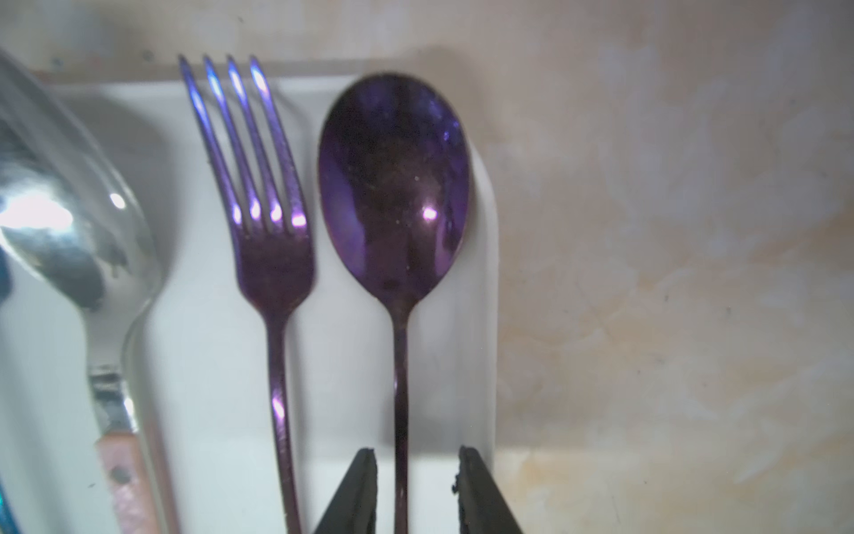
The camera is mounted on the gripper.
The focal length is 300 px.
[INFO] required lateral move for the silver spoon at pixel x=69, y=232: left
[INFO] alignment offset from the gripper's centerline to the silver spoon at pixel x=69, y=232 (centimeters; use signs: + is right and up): (-9.4, 6.3)
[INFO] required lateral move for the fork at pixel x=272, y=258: left
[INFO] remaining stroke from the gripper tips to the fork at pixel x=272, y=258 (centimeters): 1.5
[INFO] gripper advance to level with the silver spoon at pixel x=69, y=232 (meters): 0.009
